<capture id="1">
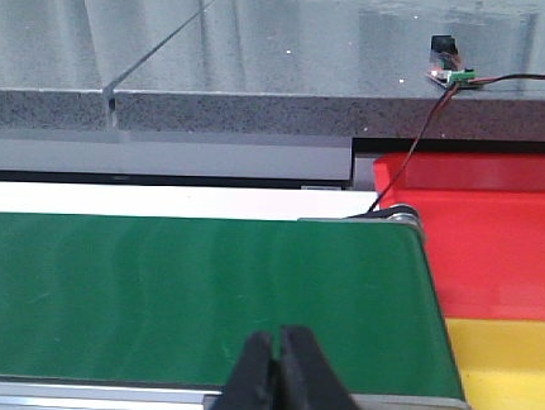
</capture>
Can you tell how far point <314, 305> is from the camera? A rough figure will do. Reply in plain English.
The range from the camera to point <314, 305> is 32 centimetres.
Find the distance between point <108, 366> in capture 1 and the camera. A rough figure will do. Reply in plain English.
From where the picture was taken, point <108, 366> in capture 1 is about 28 centimetres away.
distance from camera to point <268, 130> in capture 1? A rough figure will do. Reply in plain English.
In camera coordinates, point <268, 130> in capture 1 has a depth of 57 centimetres.
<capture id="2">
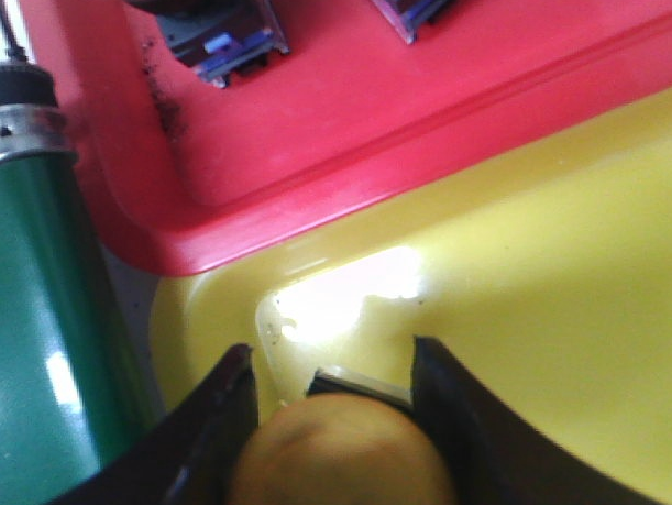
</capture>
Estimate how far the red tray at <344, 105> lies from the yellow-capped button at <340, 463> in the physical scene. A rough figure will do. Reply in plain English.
Taking depth into account, the yellow-capped button at <340, 463> and the red tray at <344, 105> are 13 centimetres apart.
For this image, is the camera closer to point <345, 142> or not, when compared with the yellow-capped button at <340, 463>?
No.
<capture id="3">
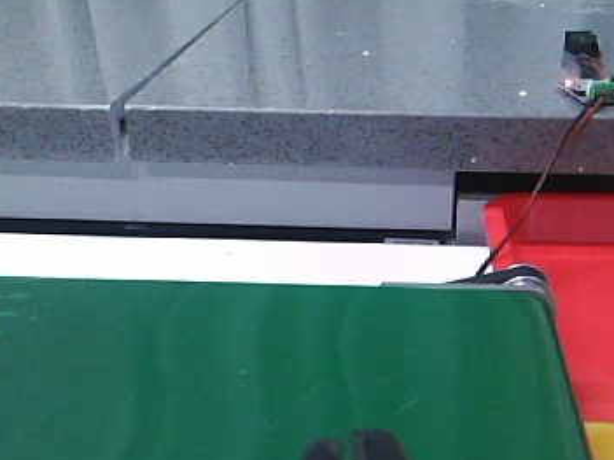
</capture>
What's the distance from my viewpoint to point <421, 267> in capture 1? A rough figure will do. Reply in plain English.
The camera depth at point <421, 267> in capture 1 is 35 centimetres.
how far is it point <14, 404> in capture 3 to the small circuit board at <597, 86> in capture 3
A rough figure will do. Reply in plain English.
The actual distance between point <14, 404> in capture 3 and the small circuit board at <597, 86> in capture 3 is close to 40 centimetres.
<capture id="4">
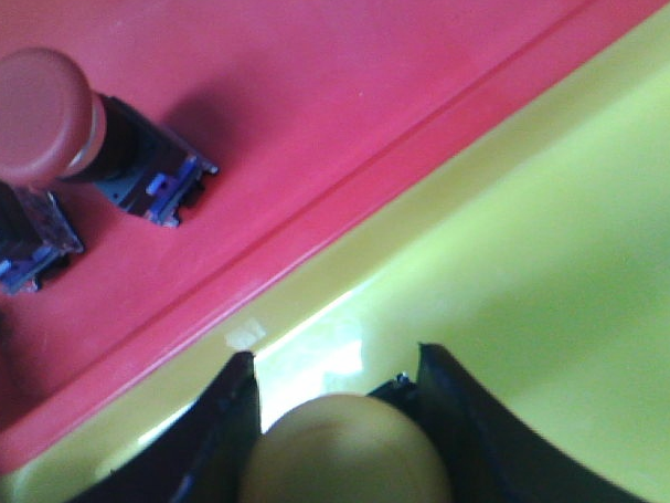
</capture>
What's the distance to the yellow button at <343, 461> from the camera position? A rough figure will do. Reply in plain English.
Measured from the camera, the yellow button at <343, 461> is 9 centimetres away.
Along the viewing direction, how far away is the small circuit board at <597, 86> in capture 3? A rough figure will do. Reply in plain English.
Looking through the camera, the small circuit board at <597, 86> in capture 3 is about 55 centimetres away.
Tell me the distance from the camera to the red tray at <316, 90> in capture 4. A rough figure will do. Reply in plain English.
By my estimate, the red tray at <316, 90> in capture 4 is 22 centimetres from the camera.
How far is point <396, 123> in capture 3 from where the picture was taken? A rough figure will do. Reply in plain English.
Looking through the camera, point <396, 123> in capture 3 is about 55 centimetres away.
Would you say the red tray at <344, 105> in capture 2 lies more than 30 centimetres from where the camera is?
No.
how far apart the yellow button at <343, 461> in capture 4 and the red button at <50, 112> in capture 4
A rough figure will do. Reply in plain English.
The direct distance between the yellow button at <343, 461> in capture 4 and the red button at <50, 112> in capture 4 works out to 12 centimetres.
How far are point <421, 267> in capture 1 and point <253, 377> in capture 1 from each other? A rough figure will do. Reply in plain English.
Taking depth into account, point <421, 267> in capture 1 and point <253, 377> in capture 1 are 27 centimetres apart.
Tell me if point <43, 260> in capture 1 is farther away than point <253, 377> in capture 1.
Yes.
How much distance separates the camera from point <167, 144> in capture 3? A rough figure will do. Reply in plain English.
The distance between the lens and point <167, 144> in capture 3 is 58 centimetres.
